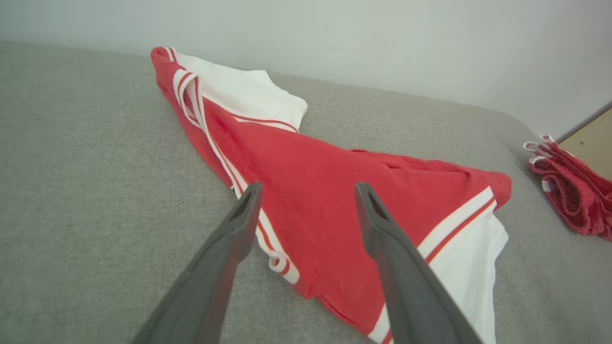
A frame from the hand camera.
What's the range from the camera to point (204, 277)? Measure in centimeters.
6.2

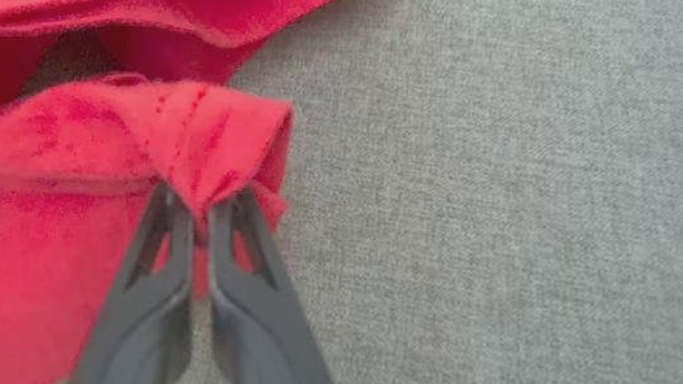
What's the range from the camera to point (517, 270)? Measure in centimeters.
15.8

